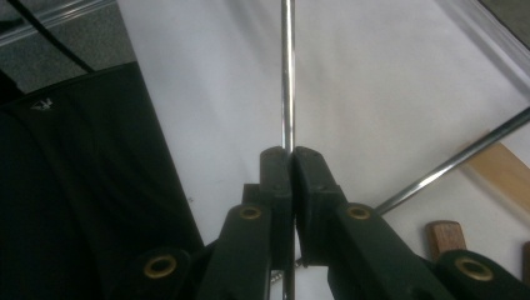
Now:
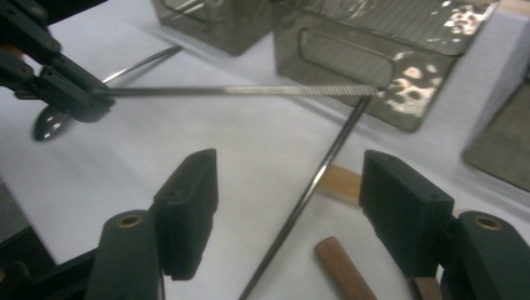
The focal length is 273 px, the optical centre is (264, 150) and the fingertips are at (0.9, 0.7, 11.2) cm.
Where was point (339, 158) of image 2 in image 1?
[512, 137]
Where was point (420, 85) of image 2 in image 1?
out of view
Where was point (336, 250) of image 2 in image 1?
[457, 240]
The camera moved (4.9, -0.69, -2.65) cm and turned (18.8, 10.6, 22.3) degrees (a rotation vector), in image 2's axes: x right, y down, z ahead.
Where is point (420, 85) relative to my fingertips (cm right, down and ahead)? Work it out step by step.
In image 1: out of view, so can't triangulate
Depth by eye ≈ 19.3 cm
Right of the camera = (x - centre x) × depth / focal length = (420 - 264) × 19.3 / 273 = 11.0 cm
Down from the camera = (y - centre y) × depth / focal length = (85 - 150) × 19.3 / 273 = -4.6 cm
From the fingertips = (right, down, depth) - fingertips = (11.0, -4.6, 19.3) - (0.9, 0.7, 11.2) = (10.1, -5.3, 8.1) cm
Would closing now pinch that exact spot? no
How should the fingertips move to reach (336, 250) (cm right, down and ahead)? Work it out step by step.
In image 1: (457, 240)
Lens distortion: small
Corrected for the turn = (457, 240) rotated by (-18.8, -10.6, -22.3) degrees = (443, 257)
Disparity in x = 443 - 336 = 107 px
Pixels from centre = 443 - 264 = 179 px
Depth = (focal length × move right - pixels from centre × move ahead) / disparity = (273 × 4.9 - 179 × (-2.65)) / 107 = (1337.7 - (-474.35)) / 107 = 1812.05 / 107 = 16.9 cm
Right of the camera = (x - centre x) × depth / focal length = (336 - 264) × 16.9 / 273 = 4.5 cm
Down from the camera = (y - centre y) × depth / focal length = (250 - 150) × 16.9 / 273 = 6.2 cm
From the fingertips = (right, down, depth) - fingertips = (4.5, 6.2, 16.9) - (0.9, 0.7, 11.2) = (3.6, 5.5, 5.7) cm
Would closing now pinch that exact spot? no
